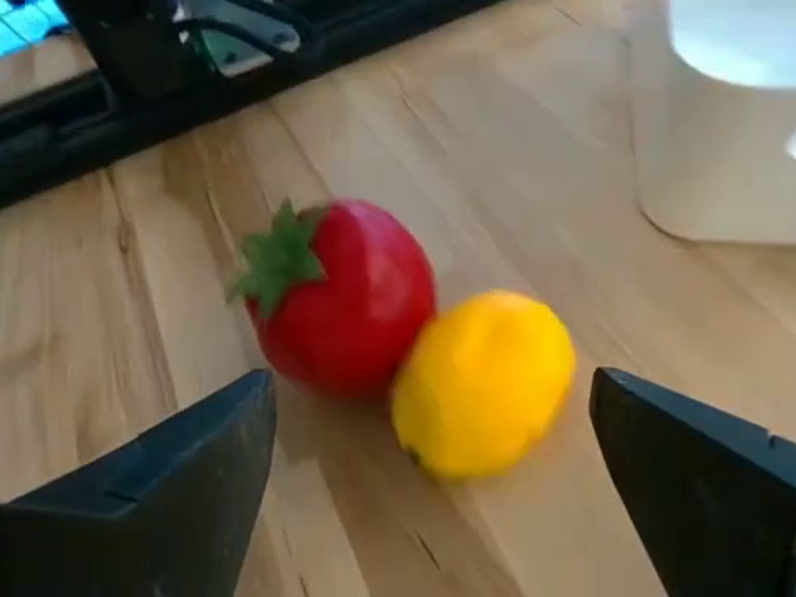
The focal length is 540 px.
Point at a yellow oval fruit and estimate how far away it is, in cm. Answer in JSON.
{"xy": [488, 370], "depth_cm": 16.1}
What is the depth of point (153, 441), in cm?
7.1
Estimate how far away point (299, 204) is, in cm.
27.4
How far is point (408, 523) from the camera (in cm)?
18.1
